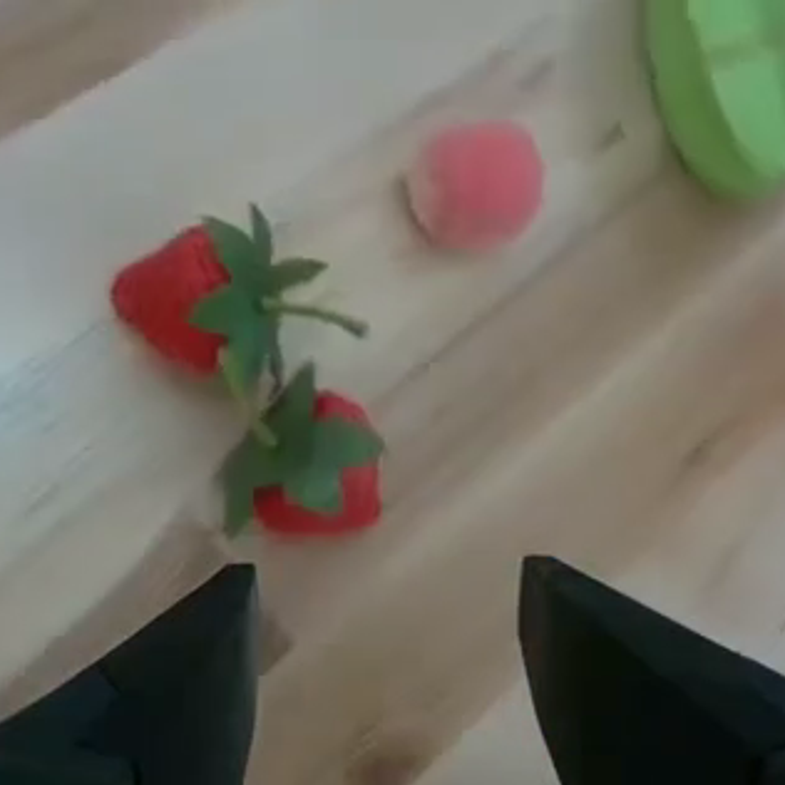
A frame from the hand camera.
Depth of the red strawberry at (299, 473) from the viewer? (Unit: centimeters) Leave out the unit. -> 16.0
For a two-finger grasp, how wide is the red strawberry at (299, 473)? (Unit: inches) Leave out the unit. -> 1.2
